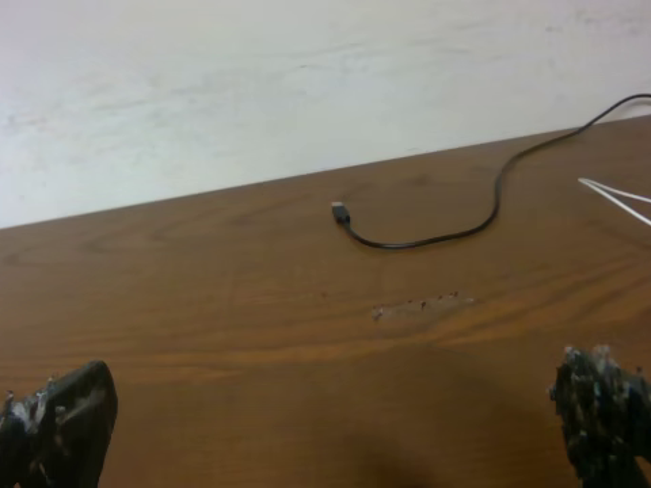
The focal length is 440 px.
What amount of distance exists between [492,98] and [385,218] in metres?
0.239

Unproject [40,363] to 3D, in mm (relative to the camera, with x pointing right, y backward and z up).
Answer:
(-248, -379, -104)

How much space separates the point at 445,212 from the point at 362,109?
0.635 ft

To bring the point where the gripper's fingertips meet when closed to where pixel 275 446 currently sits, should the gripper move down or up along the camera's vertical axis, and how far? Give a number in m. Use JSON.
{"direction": "down", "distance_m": 0.092}

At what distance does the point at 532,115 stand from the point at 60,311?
2.002ft

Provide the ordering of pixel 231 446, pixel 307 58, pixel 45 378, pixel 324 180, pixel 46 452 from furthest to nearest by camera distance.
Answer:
pixel 324 180 > pixel 307 58 > pixel 45 378 > pixel 231 446 > pixel 46 452

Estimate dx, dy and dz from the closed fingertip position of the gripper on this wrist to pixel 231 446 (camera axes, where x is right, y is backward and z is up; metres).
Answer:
(-0.059, -0.184, -0.095)

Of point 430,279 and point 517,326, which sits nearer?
point 517,326

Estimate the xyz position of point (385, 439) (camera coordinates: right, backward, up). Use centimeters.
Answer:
(3.6, -26.4, -11.8)

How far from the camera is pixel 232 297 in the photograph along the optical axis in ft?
1.351

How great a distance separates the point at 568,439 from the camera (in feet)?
0.302

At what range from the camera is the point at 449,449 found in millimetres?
252

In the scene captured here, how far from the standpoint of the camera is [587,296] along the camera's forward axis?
33.4 cm

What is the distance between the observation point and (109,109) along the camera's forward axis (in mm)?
573

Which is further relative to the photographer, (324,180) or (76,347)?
(324,180)

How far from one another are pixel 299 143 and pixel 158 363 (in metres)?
0.354

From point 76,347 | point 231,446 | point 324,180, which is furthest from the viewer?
point 324,180

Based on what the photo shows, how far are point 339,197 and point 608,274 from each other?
0.299 metres

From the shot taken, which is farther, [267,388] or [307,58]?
[307,58]

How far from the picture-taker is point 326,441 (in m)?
0.270

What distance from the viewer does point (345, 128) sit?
0.589 metres

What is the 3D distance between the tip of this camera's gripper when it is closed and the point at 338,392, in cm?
21.6

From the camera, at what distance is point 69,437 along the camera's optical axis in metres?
0.080

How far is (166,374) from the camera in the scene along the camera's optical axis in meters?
0.343

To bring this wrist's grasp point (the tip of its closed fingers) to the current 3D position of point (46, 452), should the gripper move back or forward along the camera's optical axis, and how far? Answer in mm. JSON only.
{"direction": "back", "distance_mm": 21}

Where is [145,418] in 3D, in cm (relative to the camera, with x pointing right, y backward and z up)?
(-12.7, -31.0, -12.3)
